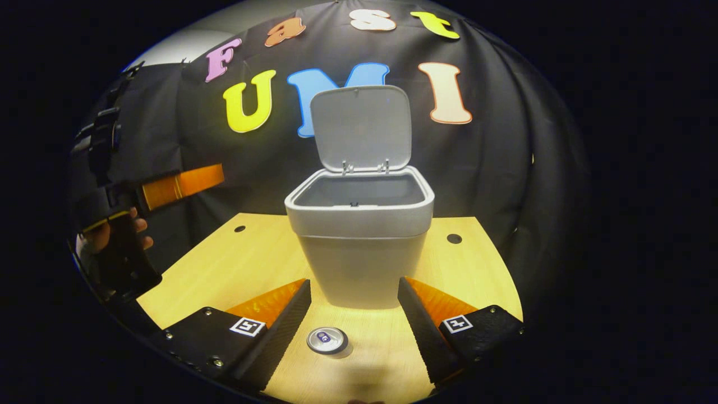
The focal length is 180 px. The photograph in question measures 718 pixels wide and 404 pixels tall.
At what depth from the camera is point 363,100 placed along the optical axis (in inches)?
10.68

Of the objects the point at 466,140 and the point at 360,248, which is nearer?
the point at 360,248

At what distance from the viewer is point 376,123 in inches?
11.74

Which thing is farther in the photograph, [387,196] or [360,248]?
[387,196]

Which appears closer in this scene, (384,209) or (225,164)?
(384,209)

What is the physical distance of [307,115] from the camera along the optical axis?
1.706ft

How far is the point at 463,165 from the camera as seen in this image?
1.827 feet

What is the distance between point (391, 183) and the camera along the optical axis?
35.2cm

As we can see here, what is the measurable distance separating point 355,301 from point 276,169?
1.889ft

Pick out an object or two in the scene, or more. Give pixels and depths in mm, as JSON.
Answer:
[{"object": "upright pop can", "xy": [327, 340], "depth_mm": 182}, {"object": "bin", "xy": [359, 225], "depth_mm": 202}]

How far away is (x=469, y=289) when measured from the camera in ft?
1.08

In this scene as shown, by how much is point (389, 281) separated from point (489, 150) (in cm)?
63.8

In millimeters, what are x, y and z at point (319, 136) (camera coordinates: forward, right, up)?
(321, -71, 153)

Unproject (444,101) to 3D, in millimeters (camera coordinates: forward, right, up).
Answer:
(453, 298, 400)

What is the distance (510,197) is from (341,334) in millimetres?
822

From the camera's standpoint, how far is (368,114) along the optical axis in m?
0.29

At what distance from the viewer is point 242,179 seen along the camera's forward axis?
655 millimetres

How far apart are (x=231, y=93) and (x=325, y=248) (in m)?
0.80
